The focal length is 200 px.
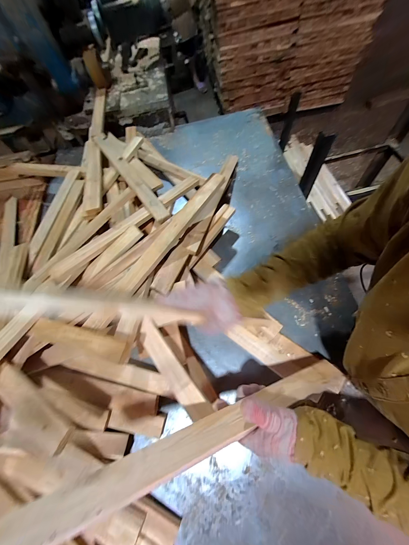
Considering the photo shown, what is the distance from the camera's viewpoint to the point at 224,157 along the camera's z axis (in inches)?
30.73

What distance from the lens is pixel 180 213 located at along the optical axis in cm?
48.5

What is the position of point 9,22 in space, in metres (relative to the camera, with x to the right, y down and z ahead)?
(-0.586, -0.754, 0.613)

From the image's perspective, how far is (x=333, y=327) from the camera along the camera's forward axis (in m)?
0.496

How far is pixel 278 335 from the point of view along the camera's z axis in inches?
19.18

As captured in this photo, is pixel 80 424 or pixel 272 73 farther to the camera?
pixel 272 73

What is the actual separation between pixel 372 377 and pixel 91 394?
0.516 m

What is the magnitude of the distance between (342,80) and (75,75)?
6.262ft

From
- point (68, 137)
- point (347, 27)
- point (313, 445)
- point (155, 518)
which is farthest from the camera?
point (347, 27)

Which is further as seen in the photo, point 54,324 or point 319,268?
point 54,324

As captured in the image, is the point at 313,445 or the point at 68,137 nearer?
the point at 313,445

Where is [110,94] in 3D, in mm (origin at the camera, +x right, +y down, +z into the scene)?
(-394, -745, 852)

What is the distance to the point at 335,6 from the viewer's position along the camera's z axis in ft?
3.946

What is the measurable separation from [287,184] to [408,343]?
2.045 feet

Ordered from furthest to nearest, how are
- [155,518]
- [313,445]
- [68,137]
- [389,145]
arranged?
[389,145] > [68,137] > [155,518] > [313,445]

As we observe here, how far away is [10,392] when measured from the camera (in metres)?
0.359

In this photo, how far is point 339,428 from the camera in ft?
0.921

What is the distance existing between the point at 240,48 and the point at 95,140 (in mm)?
1362

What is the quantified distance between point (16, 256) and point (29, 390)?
0.368m

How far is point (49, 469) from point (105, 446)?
0.088 meters

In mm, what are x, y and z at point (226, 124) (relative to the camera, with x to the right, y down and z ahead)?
(93, -617, 851)

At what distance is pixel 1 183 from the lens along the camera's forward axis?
0.771 m

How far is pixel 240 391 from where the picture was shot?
0.338 metres
